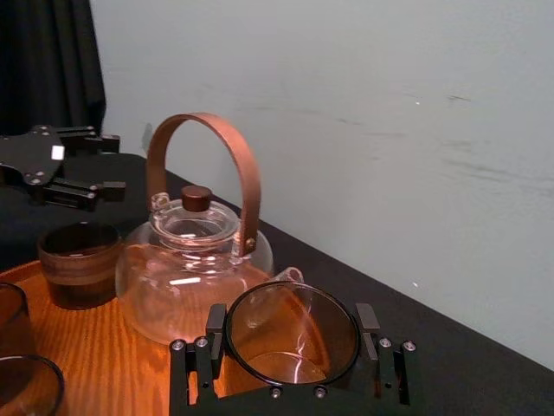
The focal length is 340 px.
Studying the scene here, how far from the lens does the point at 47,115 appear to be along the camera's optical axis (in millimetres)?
891

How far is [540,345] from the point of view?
1.068 feet

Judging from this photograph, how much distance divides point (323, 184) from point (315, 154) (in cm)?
4.1

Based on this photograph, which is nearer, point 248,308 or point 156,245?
point 248,308

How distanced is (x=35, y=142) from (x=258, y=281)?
250 mm

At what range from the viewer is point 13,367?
201mm

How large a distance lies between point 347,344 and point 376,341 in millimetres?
20

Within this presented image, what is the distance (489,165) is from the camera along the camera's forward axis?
32.3cm

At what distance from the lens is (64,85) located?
0.879 meters

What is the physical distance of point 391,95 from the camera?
1.225 feet

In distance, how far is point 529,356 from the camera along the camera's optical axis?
0.334 meters

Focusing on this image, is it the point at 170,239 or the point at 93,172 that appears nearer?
the point at 170,239

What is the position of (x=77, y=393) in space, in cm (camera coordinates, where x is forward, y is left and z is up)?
(24.4, 14.6, -13.0)

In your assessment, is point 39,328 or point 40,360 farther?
point 39,328

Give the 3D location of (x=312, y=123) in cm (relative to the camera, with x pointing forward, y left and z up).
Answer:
(45.7, -4.6, 12.0)

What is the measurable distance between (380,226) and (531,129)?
0.591 feet

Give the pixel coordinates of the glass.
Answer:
(290,333)

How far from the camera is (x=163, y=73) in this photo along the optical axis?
691 millimetres
